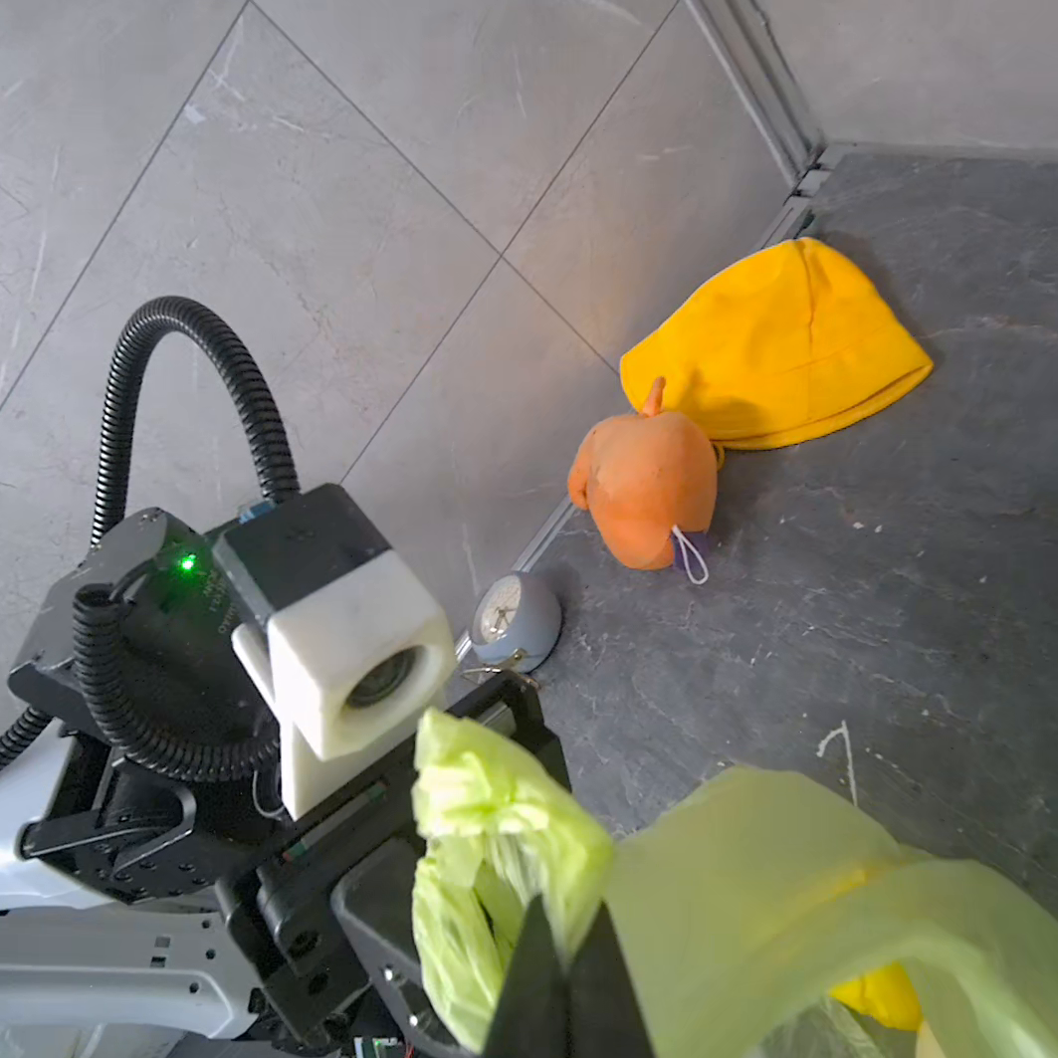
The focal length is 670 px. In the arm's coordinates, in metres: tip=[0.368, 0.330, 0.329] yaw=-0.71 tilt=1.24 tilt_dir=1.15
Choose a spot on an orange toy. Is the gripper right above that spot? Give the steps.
Orange toy: at (643, 479)
Where the gripper would land: (1055, 1054)
Error right in the image ≈ -0.127 m
Error up in the image ≈ 0.319 m
Image right, in the arm's axes = (cos(yaw), sin(yaw)) = (cos(-0.71), sin(-0.71)) = (0.758, -0.652)
Image up, in the arm's axes = (-sin(yaw), cos(yaw)) = (0.652, 0.758)
Move = error right × image right + error up × image up = -0.127 × (0.758, -0.652) + 0.319 × (0.652, 0.758) = (0.112, 0.325) m
Goal = tip + move = (0.368, 0.330) + (0.112, 0.325) = (0.480, 0.655) m
Length of the move = √(0.112² + 0.325²) = 0.344 m
Lined up (within 0.02 m)? 0.344 ≥ 0.02, so no
